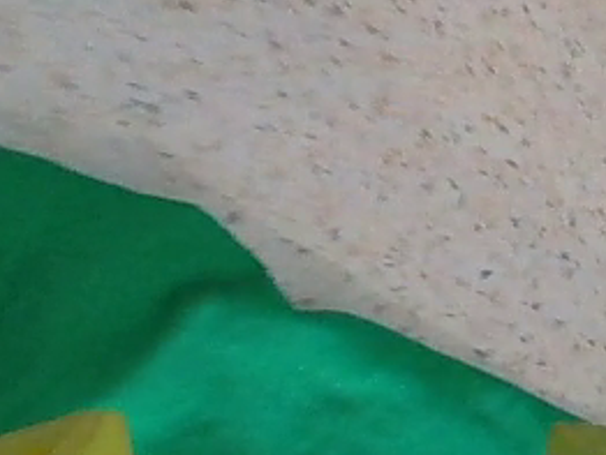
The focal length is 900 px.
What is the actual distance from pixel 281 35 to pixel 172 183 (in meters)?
0.058

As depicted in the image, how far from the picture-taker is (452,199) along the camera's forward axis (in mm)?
291

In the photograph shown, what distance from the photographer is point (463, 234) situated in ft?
0.958

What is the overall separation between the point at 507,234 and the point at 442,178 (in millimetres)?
31

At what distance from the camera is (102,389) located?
0.211 m

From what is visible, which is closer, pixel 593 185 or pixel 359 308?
pixel 359 308

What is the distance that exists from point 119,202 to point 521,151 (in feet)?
0.491

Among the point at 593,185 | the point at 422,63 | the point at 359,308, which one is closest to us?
the point at 359,308

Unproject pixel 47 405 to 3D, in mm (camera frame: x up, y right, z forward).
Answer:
(-39, -56, 204)

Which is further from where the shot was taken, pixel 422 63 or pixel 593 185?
pixel 593 185

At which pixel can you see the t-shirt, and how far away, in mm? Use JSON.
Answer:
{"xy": [278, 442], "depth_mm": 235}

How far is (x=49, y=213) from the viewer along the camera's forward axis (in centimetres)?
21.5

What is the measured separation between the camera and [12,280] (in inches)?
8.16

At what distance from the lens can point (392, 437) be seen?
25.1cm

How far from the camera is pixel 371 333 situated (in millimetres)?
251

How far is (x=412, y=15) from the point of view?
292 mm

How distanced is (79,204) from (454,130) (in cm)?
13.1

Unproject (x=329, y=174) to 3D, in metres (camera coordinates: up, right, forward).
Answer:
(0.016, 0.008, 0.269)
